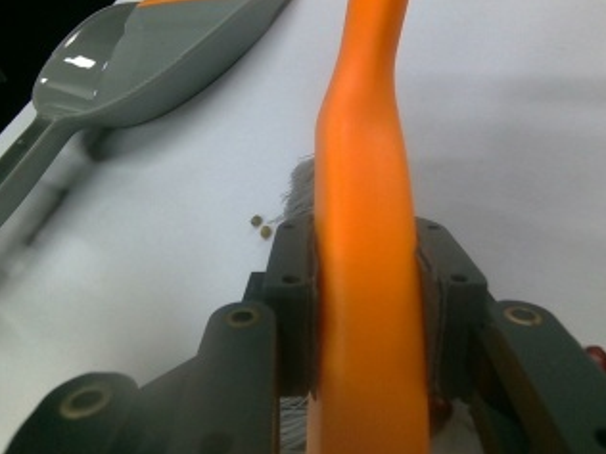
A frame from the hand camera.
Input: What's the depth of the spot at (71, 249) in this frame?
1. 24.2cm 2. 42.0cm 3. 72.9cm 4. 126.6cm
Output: 1
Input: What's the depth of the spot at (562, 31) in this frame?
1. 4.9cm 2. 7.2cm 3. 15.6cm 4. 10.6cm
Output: 3
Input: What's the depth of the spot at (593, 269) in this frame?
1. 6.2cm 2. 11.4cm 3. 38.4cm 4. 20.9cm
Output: 2
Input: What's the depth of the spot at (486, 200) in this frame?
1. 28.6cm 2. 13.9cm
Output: 2
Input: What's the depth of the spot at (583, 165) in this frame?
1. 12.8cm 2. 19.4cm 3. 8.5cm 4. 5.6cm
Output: 1
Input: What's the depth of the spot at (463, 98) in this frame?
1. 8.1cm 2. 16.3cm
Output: 2
